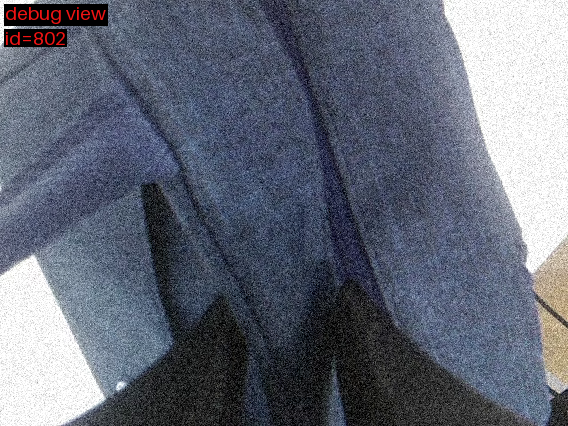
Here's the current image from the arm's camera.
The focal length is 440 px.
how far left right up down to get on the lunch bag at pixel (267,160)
left: 0.6 cm, then up: 4.9 cm

